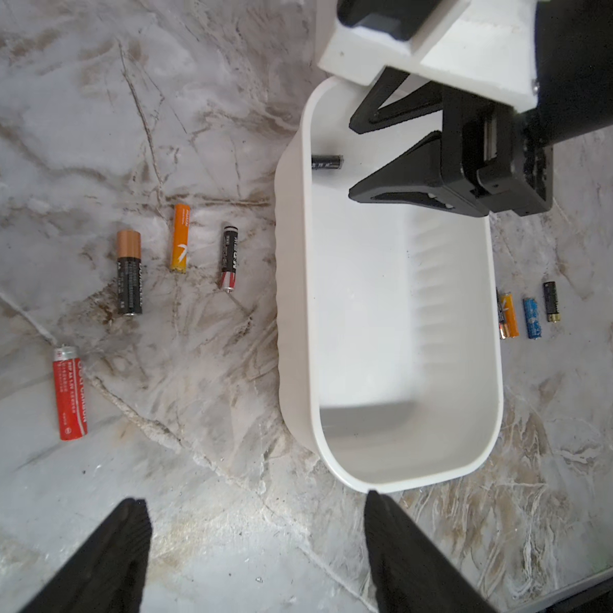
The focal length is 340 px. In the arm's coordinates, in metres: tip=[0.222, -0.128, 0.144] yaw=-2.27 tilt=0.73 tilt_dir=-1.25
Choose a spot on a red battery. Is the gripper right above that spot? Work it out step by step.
Red battery: at (67, 371)
Where the gripper would land: (168, 433)
Gap right in the image: about -0.057 m
Gap up in the image: about 0.037 m
Image right, in the arm's axes = (cos(yaw), sin(yaw)) = (cos(-2.27), sin(-2.27)) = (-0.644, -0.765)
Image up, in the arm's axes = (-sin(yaw), cos(yaw)) = (0.765, -0.644)
Move = gap right * image right + gap up * image up = -0.057 * (-0.644, -0.765) + 0.037 * (0.765, -0.644) = (0.065, 0.020) m
Target = tip + move = (0.222, -0.128) + (0.065, 0.020) = (0.287, -0.108) m
Length of the move = sqrt(0.065^2 + 0.020^2) = 0.068 m
Lined up (within 0.02 m)? 0.068 >= 0.02, so no
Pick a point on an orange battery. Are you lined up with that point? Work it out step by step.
Orange battery: at (180, 243)
Where the gripper would land: (168, 433)
Gap right in the image: about 0.002 m
Gap up in the image: about 0.113 m
Image right, in the arm's axes = (cos(yaw), sin(yaw)) = (cos(-2.27), sin(-2.27)) = (-0.644, -0.765)
Image up, in the arm's axes = (-sin(yaw), cos(yaw)) = (0.765, -0.644)
Move = gap right * image right + gap up * image up = 0.002 * (-0.644, -0.765) + 0.113 * (0.765, -0.644) = (0.085, -0.074) m
Target = tip + move = (0.222, -0.128) + (0.085, -0.074) = (0.307, -0.202) m
Length of the move = sqrt(0.085^2 + (-0.074)^2) = 0.113 m
Lined up (within 0.02 m)? 0.113 >= 0.02, so no
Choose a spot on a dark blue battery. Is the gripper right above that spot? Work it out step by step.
Dark blue battery: at (531, 309)
Where the gripper would land: (168, 433)
Gap right in the image: about 0.377 m
Gap up in the image: about 0.095 m
Image right, in the arm's axes = (cos(yaw), sin(yaw)) = (cos(-2.27), sin(-2.27)) = (-0.644, -0.765)
Image up, in the arm's axes = (-sin(yaw), cos(yaw)) = (0.765, -0.644)
Move = gap right * image right + gap up * image up = 0.377 * (-0.644, -0.765) + 0.095 * (0.765, -0.644) = (-0.170, -0.350) m
Target = tip + move = (0.222, -0.128) + (-0.170, -0.350) = (0.052, -0.478) m
Length of the move = sqrt((-0.170)^2 + (-0.350)^2) = 0.389 m
Lined up (within 0.02 m)? 0.389 >= 0.02, so no
